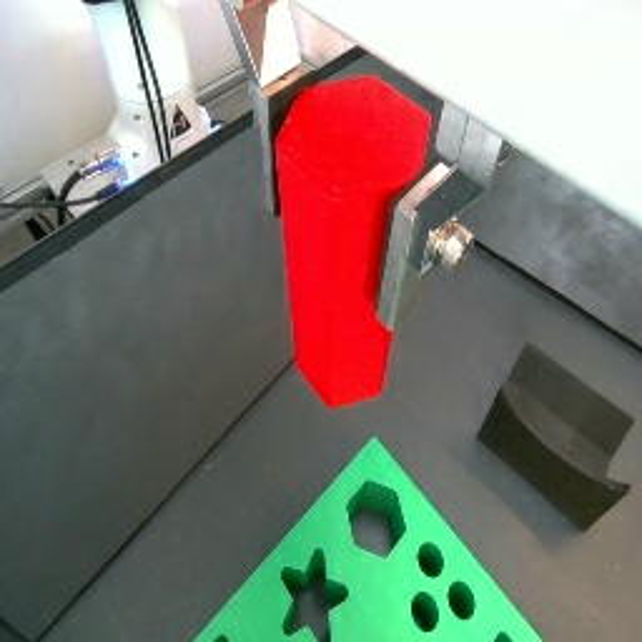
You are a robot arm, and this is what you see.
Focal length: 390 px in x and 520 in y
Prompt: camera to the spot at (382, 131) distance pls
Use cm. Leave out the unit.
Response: 12.7

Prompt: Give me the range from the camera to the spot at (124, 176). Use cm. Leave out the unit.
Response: 63.2

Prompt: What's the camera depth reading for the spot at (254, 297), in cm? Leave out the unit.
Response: 46.5

